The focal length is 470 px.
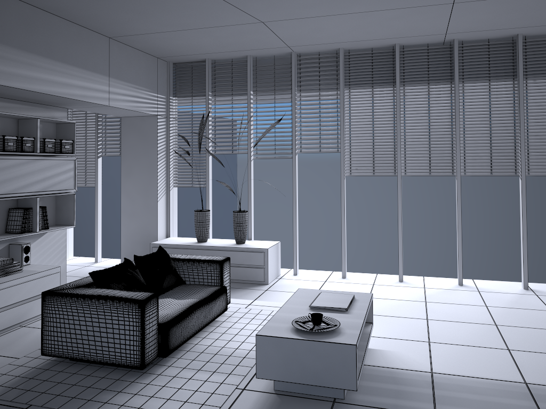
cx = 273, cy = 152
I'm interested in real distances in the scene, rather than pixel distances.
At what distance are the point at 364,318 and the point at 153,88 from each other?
4549 millimetres

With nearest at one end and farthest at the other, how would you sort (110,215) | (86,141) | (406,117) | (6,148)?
(6,148) → (406,117) → (86,141) → (110,215)

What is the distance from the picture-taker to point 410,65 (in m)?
6.16

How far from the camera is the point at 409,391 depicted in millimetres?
3075

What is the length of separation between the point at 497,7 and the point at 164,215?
5012 millimetres

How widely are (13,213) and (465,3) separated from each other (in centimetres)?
506

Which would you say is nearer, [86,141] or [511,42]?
[511,42]

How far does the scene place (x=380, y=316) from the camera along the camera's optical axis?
181 inches

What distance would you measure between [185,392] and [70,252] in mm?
5387

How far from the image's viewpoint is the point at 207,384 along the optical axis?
3.19 metres

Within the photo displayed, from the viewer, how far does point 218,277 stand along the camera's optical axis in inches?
183

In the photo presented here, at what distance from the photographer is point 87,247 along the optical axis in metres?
12.7

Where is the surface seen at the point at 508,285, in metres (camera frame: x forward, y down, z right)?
(5.74, 1.63, 2.87)

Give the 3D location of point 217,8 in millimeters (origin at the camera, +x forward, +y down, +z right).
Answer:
(4665, -1432, -548)

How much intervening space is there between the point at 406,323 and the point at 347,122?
2.79 meters

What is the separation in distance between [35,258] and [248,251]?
8.06 ft

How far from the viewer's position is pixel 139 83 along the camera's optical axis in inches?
249

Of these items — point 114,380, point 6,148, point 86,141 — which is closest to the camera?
point 114,380

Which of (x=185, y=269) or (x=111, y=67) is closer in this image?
(x=185, y=269)

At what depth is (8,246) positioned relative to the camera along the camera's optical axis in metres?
4.96

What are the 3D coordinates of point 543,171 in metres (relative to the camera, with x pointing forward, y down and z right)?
(5.64, 0.23, 3.25)

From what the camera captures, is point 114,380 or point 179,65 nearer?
point 114,380

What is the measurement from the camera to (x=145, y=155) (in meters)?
6.77
